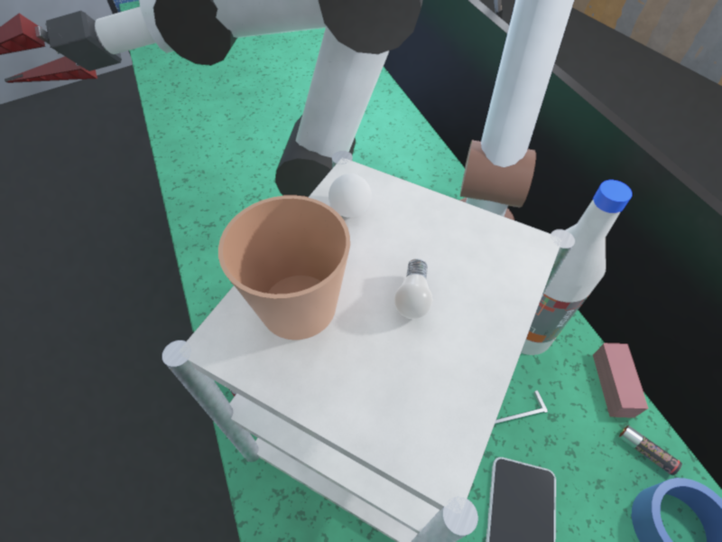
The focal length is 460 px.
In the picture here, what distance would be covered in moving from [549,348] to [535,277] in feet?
1.118

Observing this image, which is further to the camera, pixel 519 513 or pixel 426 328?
pixel 519 513

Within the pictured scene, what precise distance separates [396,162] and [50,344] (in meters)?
1.215

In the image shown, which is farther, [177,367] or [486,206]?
[486,206]

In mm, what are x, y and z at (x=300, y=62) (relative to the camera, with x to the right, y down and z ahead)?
(-150, -521, 1140)

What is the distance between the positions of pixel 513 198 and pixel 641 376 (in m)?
0.442

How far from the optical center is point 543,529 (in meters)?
0.541

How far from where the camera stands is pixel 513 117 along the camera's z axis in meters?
0.624

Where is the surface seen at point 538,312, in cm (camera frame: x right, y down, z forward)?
(23.1, 5.4, 59.5)

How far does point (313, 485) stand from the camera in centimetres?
56.0

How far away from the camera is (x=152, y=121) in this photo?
3.293 ft

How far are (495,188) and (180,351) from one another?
50.7cm

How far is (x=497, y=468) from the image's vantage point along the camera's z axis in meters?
0.580

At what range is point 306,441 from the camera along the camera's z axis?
1.483ft

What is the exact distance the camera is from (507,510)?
55.2 centimetres

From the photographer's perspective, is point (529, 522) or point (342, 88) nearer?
point (342, 88)

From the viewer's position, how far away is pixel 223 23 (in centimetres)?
53.5
